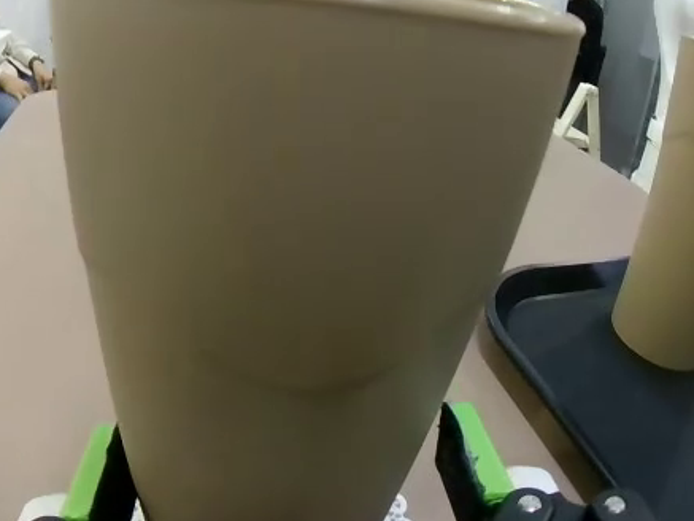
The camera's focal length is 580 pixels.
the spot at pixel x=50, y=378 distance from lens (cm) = 21
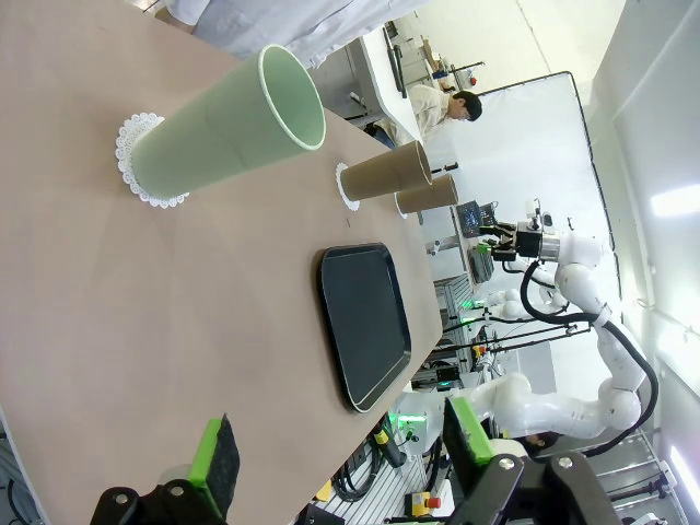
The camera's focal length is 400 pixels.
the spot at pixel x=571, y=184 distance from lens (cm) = 323
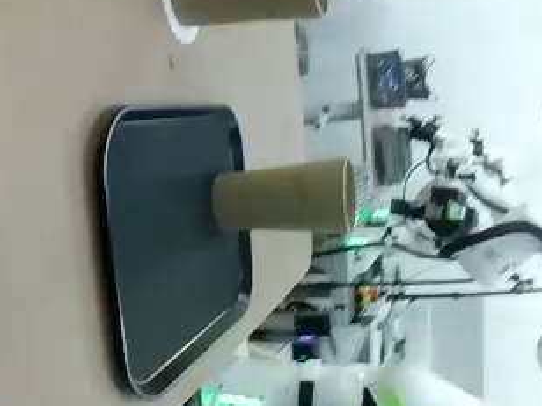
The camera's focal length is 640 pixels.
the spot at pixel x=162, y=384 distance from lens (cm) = 58
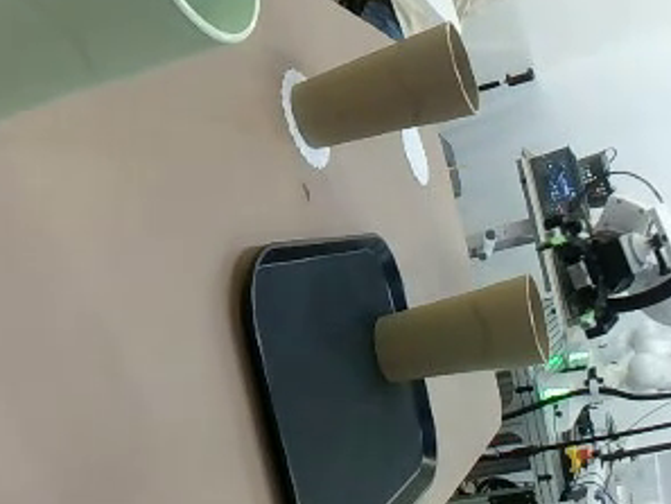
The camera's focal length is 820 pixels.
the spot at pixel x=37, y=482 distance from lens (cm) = 35
